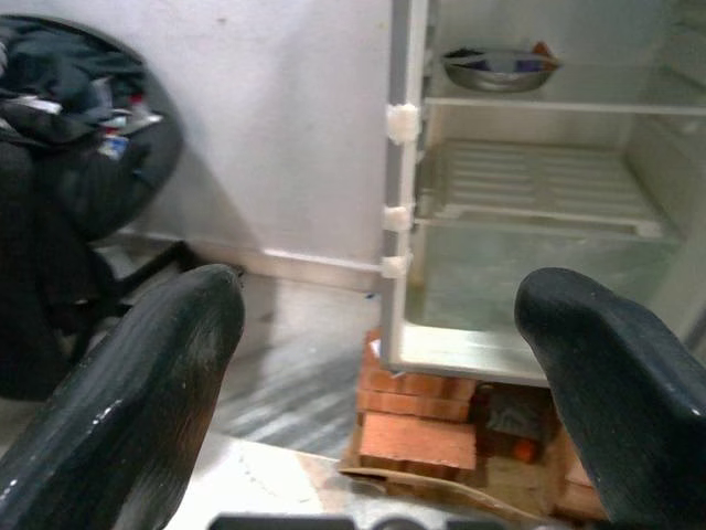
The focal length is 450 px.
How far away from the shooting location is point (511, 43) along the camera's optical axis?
0.76m

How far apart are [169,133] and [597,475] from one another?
102.6cm

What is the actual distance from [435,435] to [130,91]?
909mm

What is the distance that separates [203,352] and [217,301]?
1.2 centimetres

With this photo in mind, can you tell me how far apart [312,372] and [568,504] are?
0.55 meters

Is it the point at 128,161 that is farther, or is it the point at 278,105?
the point at 278,105

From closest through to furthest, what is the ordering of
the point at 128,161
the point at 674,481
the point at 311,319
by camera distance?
the point at 674,481 < the point at 128,161 < the point at 311,319

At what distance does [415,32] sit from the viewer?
45.2 cm

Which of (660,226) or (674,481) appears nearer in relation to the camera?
(674,481)

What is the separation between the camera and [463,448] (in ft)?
2.65

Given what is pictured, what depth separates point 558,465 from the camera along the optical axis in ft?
2.41

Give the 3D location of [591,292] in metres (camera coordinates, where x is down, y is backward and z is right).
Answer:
(0.005, -0.082, 0.043)

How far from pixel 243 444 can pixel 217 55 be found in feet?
2.62

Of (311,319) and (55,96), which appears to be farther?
(311,319)

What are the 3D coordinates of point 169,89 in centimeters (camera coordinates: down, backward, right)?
(-39.8, -101.6, -42.4)

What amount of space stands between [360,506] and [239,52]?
35.93 inches

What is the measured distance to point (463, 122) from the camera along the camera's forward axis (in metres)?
0.84

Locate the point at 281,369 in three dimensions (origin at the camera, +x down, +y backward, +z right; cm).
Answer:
(23.7, -102.3, -16.8)

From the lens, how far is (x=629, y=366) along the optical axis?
0.07 metres

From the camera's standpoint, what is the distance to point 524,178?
0.73 m

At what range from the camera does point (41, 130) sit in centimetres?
66.8

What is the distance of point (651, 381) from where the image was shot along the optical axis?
6.3 cm

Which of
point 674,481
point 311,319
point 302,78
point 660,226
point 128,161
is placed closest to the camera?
point 674,481
